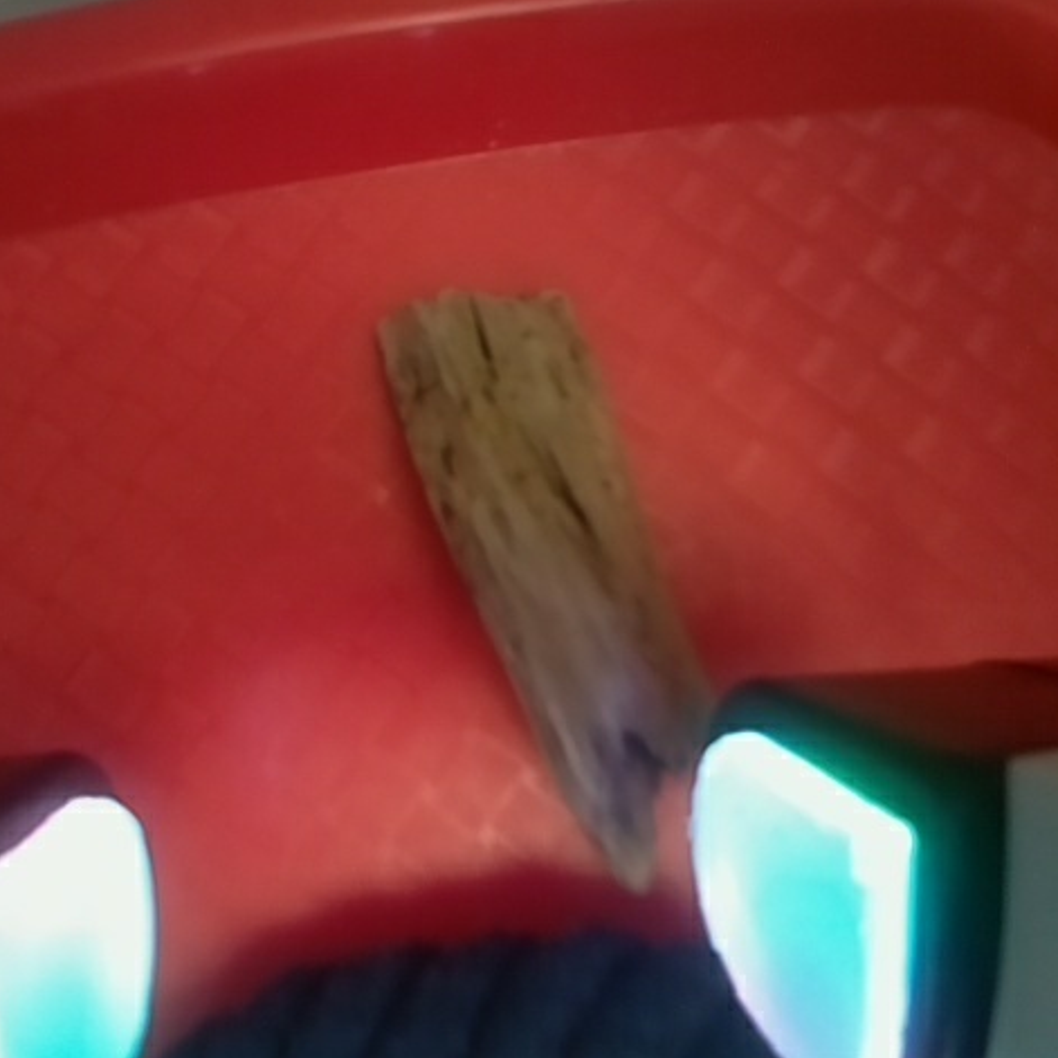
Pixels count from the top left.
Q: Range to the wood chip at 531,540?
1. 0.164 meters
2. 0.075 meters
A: 2
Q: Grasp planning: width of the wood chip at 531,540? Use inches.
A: 0.8 inches
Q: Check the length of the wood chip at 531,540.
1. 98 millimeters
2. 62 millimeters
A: 2
